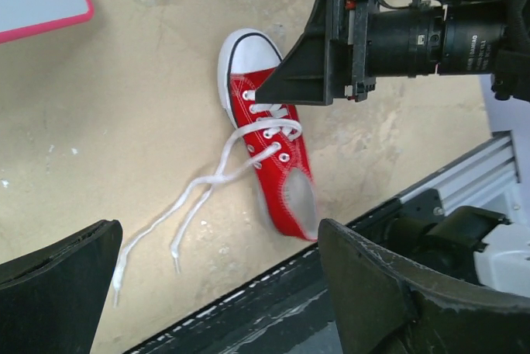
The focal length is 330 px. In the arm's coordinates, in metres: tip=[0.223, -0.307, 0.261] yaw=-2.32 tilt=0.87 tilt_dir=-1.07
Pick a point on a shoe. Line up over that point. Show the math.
Shoe: at (249, 57)
Spot straight below the gripper: (150, 189)
Gap right in the image ~ 0.107 m
Gap up in the image ~ 0.152 m
Image right, in the arm's axes = (cos(yaw), sin(yaw)) = (cos(-2.32), sin(-2.32)) = (-0.681, -0.732)
Image up, in the arm's axes = (-sin(yaw), cos(yaw)) = (0.732, -0.681)
Move = gap right * image right + gap up * image up = 0.107 * (-0.681, -0.732) + 0.152 * (0.732, -0.681) = (0.038, -0.182) m
New position = tip + move = (0.223, -0.307) + (0.038, -0.182) = (0.261, -0.489) m
Distance to move = sqrt(0.038**2 + (-0.182)**2) = 0.186 m
Lined up already (within 0.02 m)? 0.186 >= 0.02, so no
